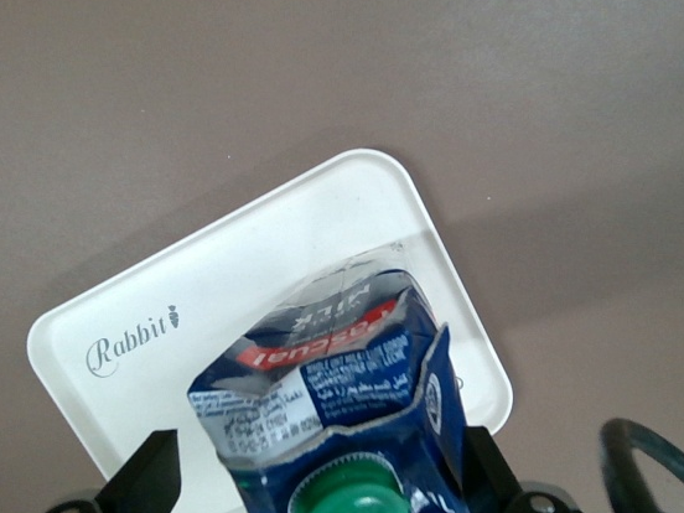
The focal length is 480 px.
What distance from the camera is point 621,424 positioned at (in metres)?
0.296

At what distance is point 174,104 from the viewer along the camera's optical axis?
31.7cm

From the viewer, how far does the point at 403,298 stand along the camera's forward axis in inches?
6.50

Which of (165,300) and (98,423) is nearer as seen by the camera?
(165,300)

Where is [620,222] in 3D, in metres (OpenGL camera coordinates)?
(0.179, 0.022, -0.303)

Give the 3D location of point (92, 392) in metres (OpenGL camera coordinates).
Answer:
(-0.185, -0.101, -0.357)

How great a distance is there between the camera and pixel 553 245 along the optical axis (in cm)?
31.0

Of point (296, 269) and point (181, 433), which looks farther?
point (181, 433)

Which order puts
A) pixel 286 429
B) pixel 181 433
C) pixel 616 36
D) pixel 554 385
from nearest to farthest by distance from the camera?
pixel 286 429 < pixel 616 36 < pixel 554 385 < pixel 181 433

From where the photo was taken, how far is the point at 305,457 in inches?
4.94

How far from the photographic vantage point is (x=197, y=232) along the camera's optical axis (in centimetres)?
32.8

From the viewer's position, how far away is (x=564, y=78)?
0.291 metres

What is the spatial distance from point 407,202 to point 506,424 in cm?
17.3

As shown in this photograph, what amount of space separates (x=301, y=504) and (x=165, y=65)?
28.6 cm

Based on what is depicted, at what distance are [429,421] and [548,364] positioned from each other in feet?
0.742

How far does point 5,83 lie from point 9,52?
0.020 metres

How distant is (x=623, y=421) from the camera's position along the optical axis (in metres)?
0.315

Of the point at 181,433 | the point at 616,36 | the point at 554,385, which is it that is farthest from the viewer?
the point at 181,433

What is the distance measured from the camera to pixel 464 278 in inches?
12.57

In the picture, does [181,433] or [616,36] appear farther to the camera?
[181,433]

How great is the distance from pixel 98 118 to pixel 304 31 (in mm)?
149

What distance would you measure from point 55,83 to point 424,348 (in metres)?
0.316

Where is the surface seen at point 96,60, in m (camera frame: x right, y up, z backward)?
(-0.161, 0.129, -0.317)
